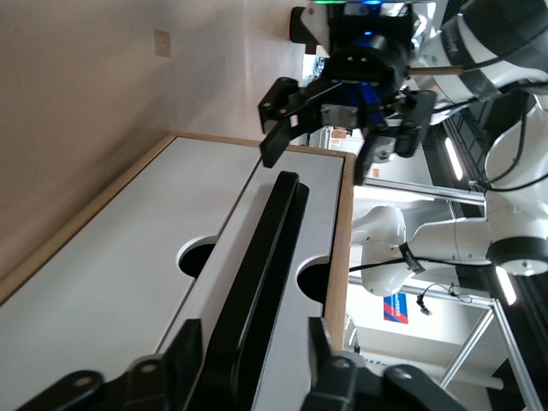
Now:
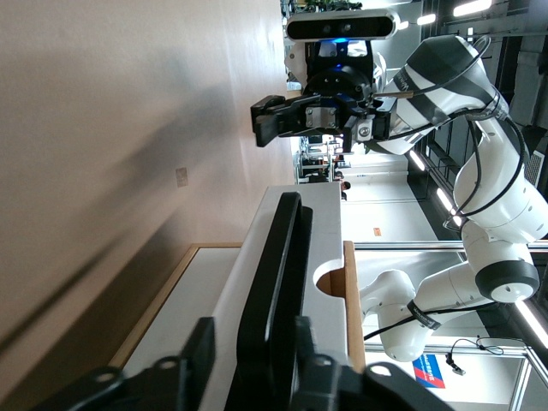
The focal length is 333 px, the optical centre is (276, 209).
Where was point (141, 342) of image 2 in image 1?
[89, 225]
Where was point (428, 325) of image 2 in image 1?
[413, 269]
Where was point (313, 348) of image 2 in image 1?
on the gripper
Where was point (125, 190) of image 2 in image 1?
[74, 29]
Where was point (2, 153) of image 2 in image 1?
out of view
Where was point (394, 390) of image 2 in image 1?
on the gripper
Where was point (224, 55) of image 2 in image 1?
out of view
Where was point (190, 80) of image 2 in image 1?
out of view
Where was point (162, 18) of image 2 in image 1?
out of view
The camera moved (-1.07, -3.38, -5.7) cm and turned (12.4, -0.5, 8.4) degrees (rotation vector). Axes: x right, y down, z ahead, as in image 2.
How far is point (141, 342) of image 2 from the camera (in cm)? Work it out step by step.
In image 1: (89, 225)
Lens distortion: small
Without the rotation = (89, 225) rotated by (-12.4, 0.5, -8.4) degrees = (95, 327)
Shift in x = 95 − 141 = -46 px
Pixels from centre = 95 − 276 = -181 px
Depth = (focal length × move right − pixels from centre × move ahead) / shift = (333 × (-1.07) − (-181) × (-5.7)) / (-46) = (-356.31 − 1031.7) / (-46) = -1388.01 / (-46) = 30.2 cm
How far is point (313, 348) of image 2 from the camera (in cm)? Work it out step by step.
In image 1: it moves with the camera, so can't triangulate
Depth ≈ 12.9 cm
